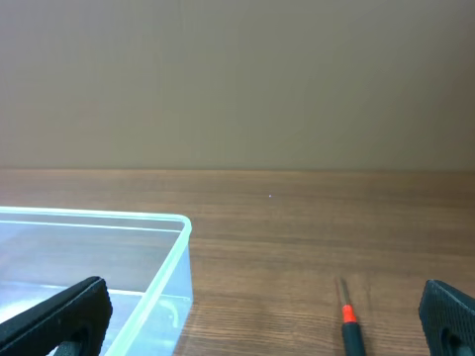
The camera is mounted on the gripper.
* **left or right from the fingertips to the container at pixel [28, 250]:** Left.
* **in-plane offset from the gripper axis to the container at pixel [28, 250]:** Left: 0.275 meters; down: 0.157 meters.
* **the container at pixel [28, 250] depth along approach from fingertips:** 0.223 meters.
